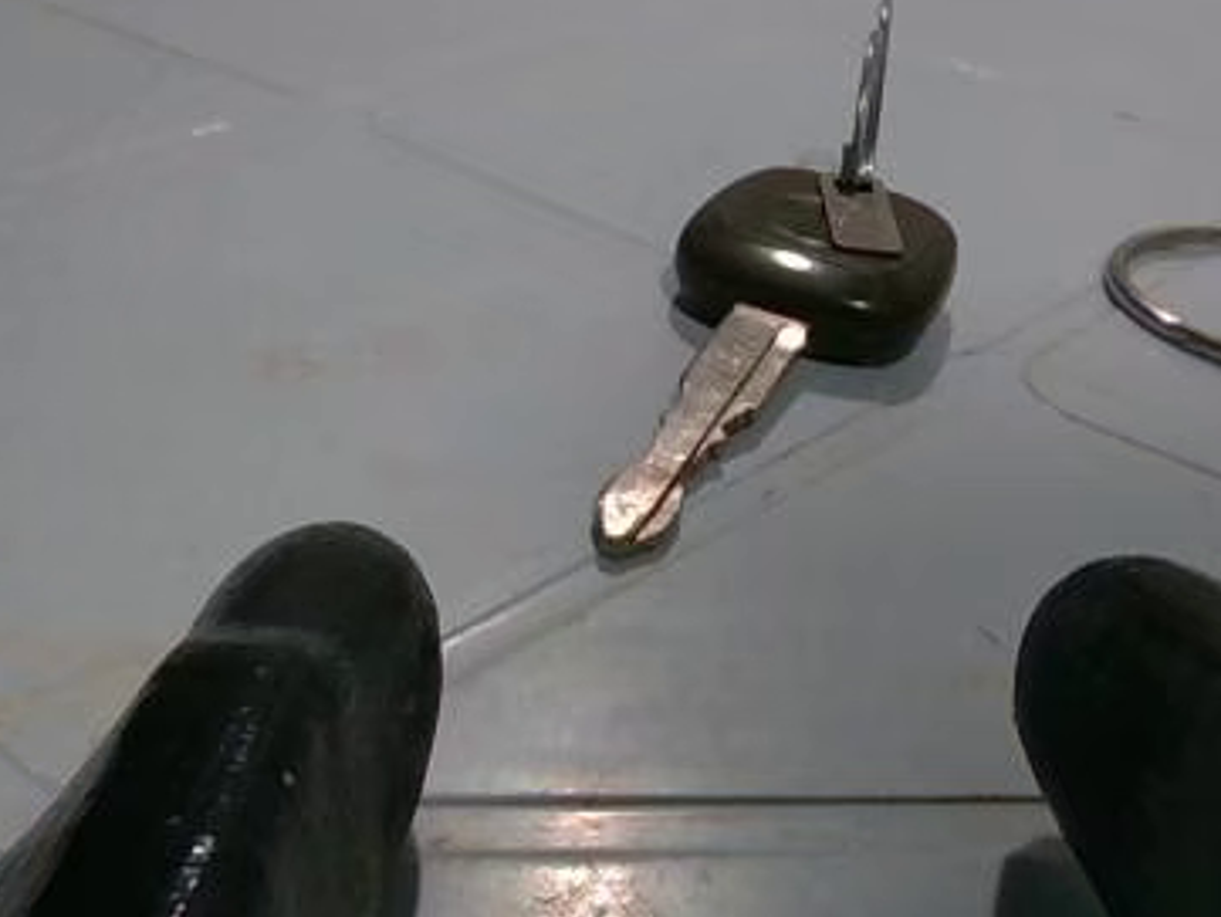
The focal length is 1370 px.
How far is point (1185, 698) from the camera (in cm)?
8.4
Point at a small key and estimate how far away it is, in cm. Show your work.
Location: (772, 272)
Opposite edges: (686, 223), (846, 364)
Size in the image = sqrt((846 - 686)**2 + (364 - 223)**2) = 213 px
True size ~ 2.9 cm
Distance = focal length * true size / size in the image = 1370 * 2.9 / 213 = 18.7 cm
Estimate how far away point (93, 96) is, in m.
0.23
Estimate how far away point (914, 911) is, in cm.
11.1
